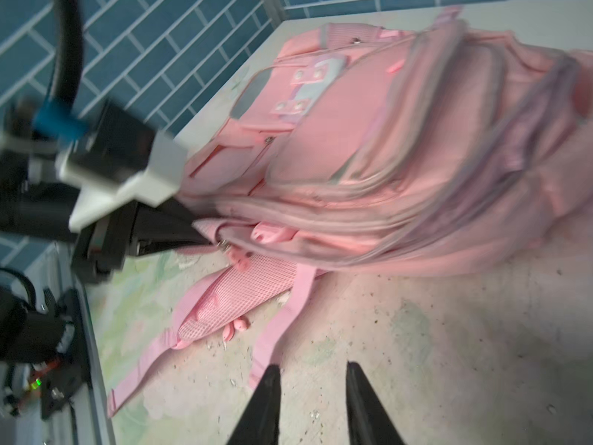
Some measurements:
Operator: What distance is pixel (128, 140) from the camera at? Tell me briefly.
Robot: Roughly 0.14 m from the viewpoint.
Operator: the depth at pixel (110, 148)? Answer in a sentence.
Robot: It's 0.13 m away.
Operator: Which is further into the scene, pixel (308, 356) or pixel (347, 46)? Answer in a sentence.
Robot: Pixel (347, 46) is deeper.
Operator: Depth reading at pixel (561, 402)? Tell me briefly.
Robot: Roughly 0.14 m from the viewpoint.
